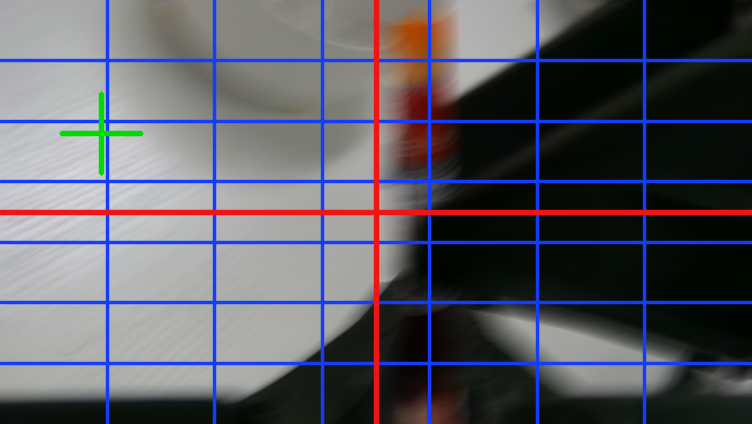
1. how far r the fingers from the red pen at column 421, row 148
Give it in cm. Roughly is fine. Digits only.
5
